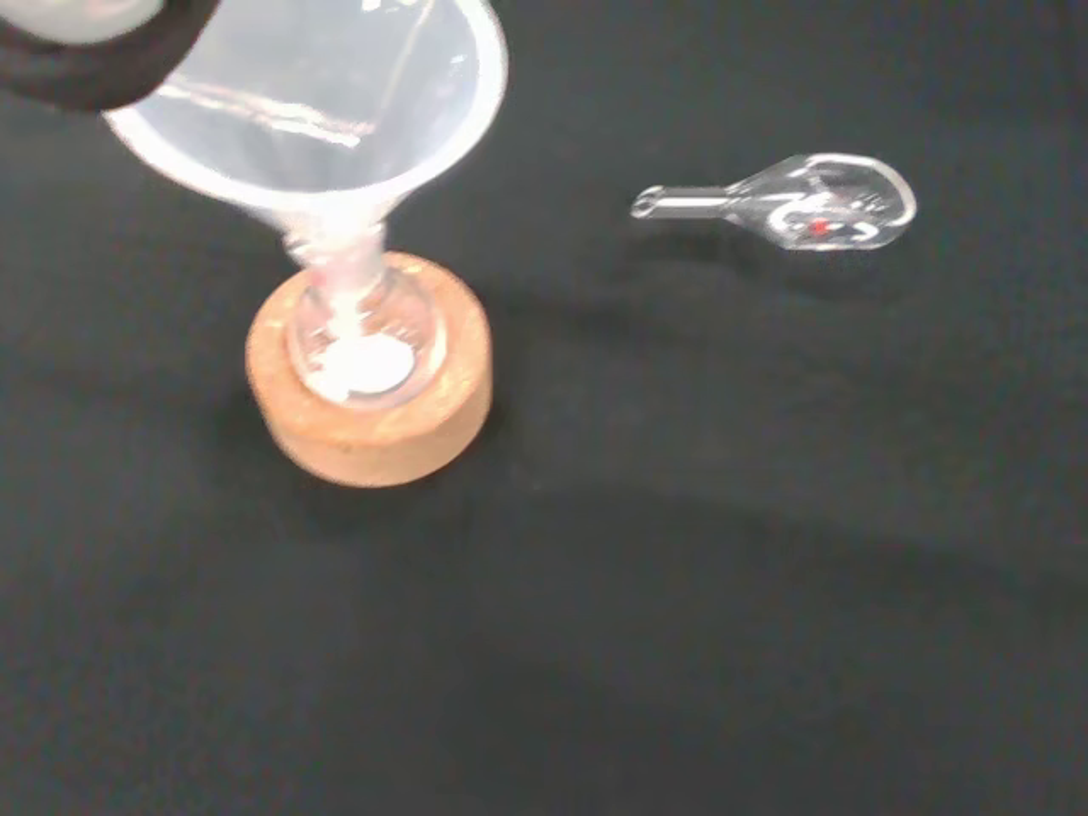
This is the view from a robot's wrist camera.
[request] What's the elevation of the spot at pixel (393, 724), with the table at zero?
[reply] 0.0 cm.
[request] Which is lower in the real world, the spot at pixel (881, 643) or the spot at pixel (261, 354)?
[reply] The spot at pixel (881, 643).
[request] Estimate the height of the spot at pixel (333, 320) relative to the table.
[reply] 5.4 cm.
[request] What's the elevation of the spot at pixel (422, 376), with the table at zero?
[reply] 3.3 cm.
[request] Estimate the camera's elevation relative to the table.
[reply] 31.9 cm.
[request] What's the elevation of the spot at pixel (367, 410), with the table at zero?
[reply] 3.1 cm.
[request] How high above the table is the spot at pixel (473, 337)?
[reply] 3.0 cm.
